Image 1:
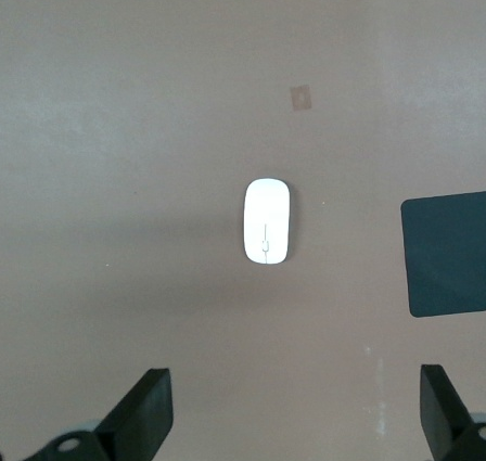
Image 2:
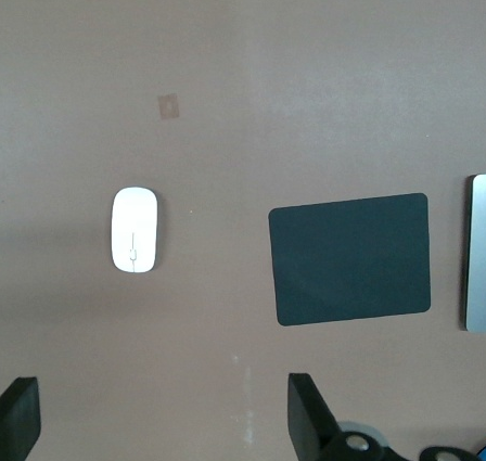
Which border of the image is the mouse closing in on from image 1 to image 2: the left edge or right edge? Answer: left edge
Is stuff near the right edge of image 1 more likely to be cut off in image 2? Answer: no
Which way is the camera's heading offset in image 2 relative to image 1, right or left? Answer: right
